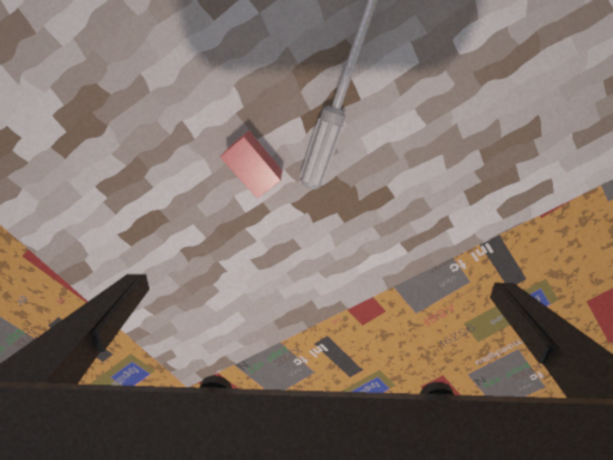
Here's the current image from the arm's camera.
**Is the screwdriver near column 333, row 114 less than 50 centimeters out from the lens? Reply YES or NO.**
YES

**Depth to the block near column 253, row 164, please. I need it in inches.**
approx. 9.2 inches

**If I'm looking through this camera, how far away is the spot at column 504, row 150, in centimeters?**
approx. 25.6 centimeters

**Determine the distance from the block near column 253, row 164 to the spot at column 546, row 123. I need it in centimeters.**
approx. 21.7 centimeters

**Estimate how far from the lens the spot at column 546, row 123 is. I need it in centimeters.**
approx. 24.8 centimeters

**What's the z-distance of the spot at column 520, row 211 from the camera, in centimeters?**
approx. 27.9 centimeters

